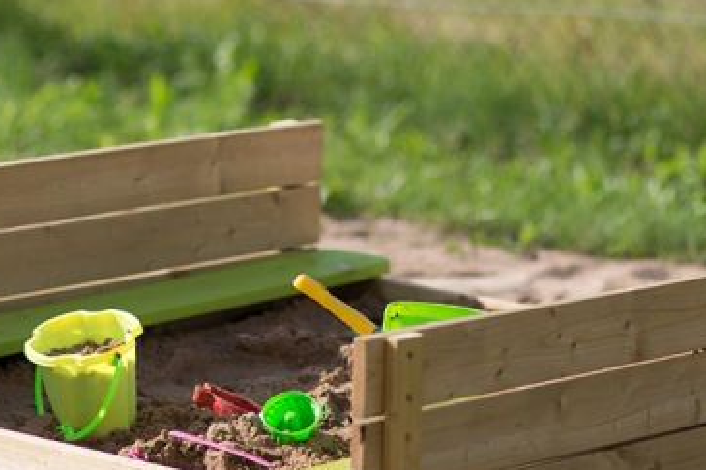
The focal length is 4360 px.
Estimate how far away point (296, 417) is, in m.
9.383
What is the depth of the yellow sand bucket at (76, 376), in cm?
949.2
